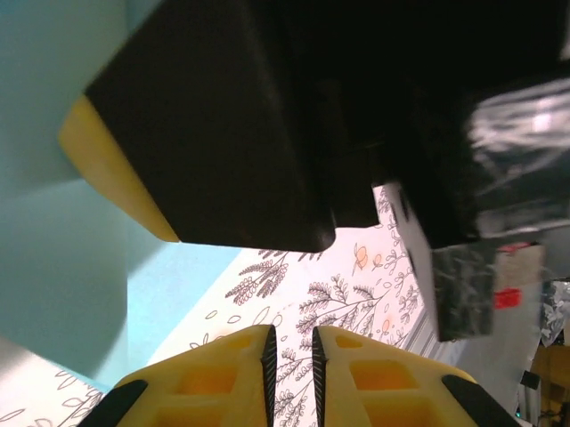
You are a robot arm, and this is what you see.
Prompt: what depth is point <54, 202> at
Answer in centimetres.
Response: About 9.4 cm from the camera.

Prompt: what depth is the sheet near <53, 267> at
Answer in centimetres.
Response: About 9.6 cm from the camera.

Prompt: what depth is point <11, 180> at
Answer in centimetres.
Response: About 8.7 cm from the camera.

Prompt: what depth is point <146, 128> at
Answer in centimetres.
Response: About 6.2 cm from the camera.

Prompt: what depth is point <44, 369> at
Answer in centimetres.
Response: About 9.8 cm from the camera.

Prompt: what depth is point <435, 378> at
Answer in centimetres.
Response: About 6.2 cm from the camera.

